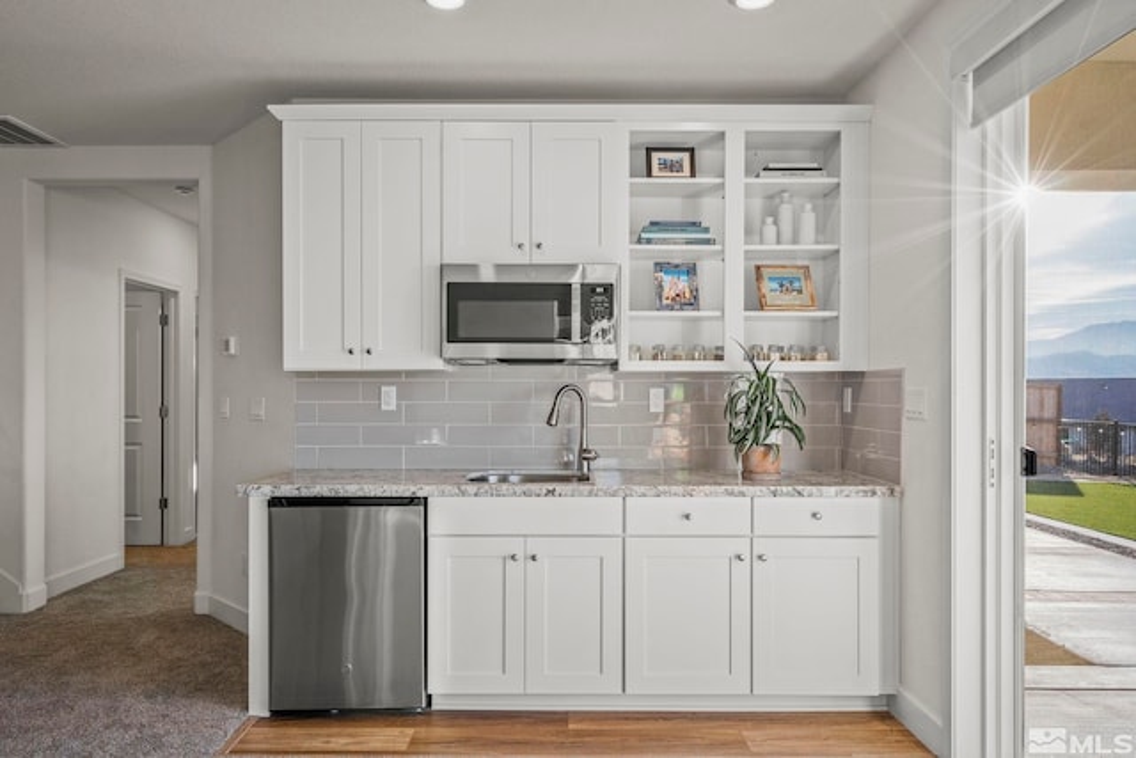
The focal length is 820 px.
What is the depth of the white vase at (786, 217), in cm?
349.6
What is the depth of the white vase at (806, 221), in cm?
346.9
